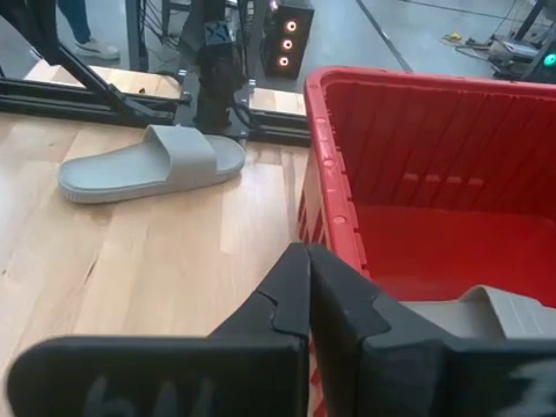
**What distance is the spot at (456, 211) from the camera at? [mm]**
581

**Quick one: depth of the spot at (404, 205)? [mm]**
571

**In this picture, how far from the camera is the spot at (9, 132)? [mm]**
560

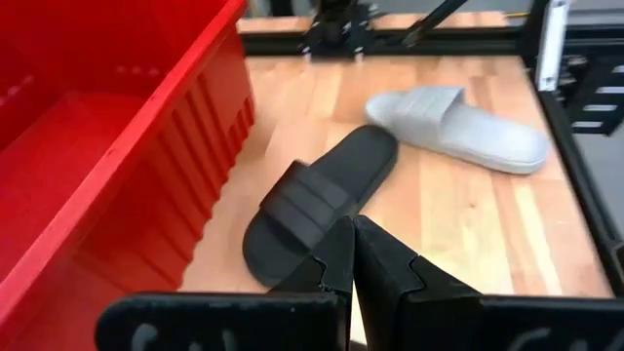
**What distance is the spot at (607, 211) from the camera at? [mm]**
382

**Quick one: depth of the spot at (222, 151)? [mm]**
452

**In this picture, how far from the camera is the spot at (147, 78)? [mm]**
573

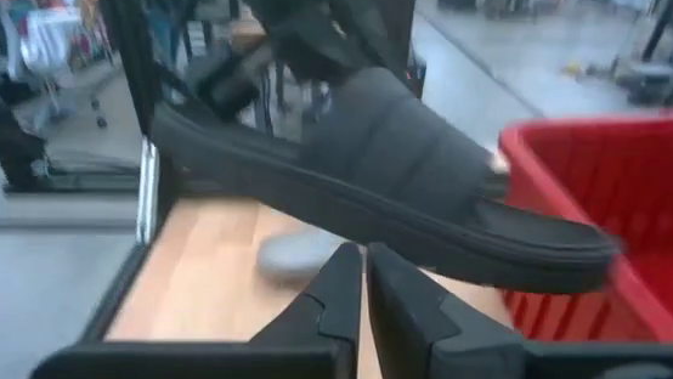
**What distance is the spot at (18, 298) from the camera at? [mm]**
1540

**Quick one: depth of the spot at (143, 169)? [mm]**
605

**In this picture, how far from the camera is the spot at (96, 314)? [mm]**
469

